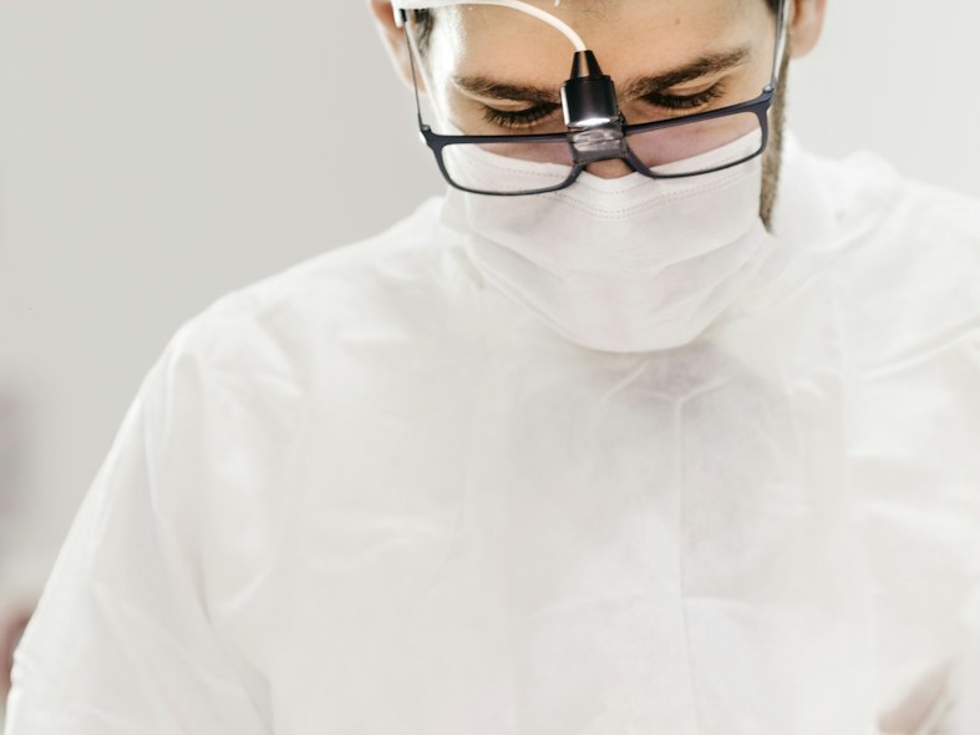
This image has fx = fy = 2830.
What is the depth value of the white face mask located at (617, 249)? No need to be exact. Looks like 120 centimetres.
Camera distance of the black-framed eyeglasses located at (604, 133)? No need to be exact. It's roughly 117 centimetres from the lens.
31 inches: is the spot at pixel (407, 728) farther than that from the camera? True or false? True
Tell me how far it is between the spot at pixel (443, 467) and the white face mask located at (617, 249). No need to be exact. They're about 15 centimetres apart.
